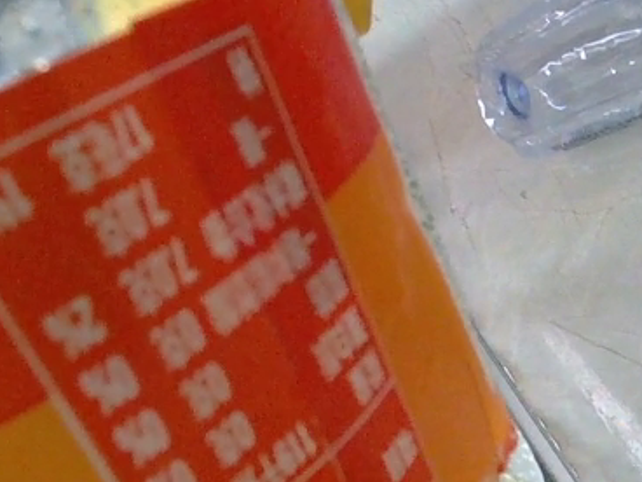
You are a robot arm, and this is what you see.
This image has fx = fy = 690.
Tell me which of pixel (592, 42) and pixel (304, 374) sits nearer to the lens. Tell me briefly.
Between pixel (592, 42) and pixel (304, 374), the one more in the foreground is pixel (304, 374).
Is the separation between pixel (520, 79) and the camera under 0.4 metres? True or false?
true
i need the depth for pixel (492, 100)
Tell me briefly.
From where the picture was taken, pixel (492, 100) is about 0.33 metres away.
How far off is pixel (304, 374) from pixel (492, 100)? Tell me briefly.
The straight-line distance between pixel (492, 100) and pixel (304, 374) is 0.29 metres.
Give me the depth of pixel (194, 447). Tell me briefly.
The camera is separated from pixel (194, 447) by 0.06 metres.
